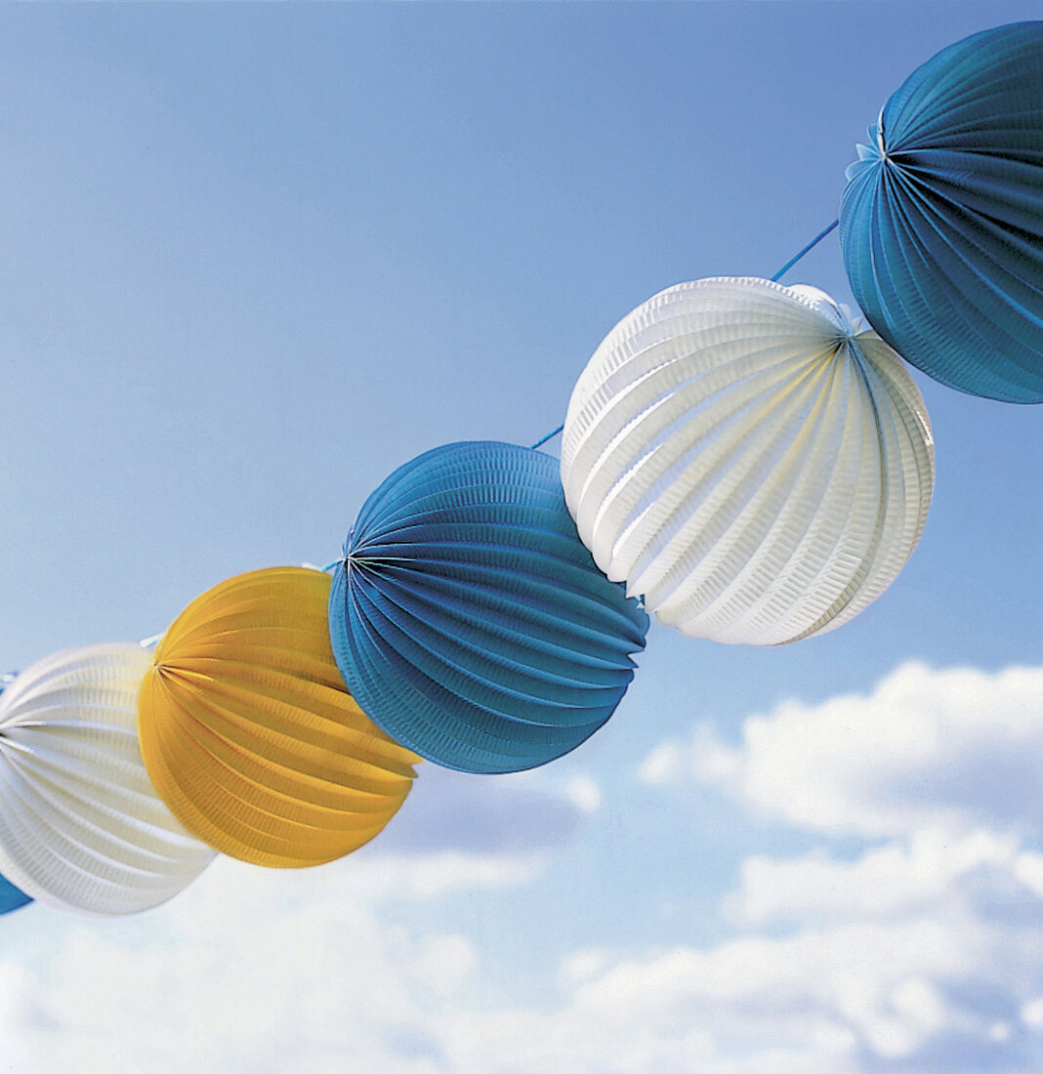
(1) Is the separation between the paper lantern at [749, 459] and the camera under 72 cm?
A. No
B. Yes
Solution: A
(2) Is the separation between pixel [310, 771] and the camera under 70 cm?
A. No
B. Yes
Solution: A
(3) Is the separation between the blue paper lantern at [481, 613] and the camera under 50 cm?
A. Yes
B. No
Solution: B
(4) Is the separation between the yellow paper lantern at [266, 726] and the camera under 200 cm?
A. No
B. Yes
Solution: B
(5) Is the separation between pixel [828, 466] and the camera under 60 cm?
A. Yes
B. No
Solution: B
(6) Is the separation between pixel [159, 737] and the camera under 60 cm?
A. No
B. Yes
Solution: A
